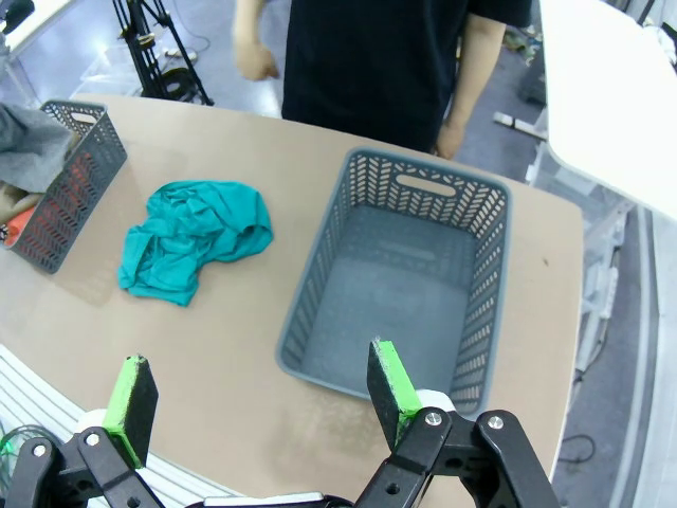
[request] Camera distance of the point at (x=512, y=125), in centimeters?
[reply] about 180.0 centimeters
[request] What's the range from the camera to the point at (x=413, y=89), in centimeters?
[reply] about 62.8 centimeters
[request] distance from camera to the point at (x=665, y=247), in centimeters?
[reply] about 135.3 centimeters
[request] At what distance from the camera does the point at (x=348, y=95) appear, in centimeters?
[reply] about 66.3 centimeters
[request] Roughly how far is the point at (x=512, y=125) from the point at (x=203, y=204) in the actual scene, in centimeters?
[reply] about 179.7 centimeters
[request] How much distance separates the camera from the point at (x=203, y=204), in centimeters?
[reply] about 54.5 centimeters
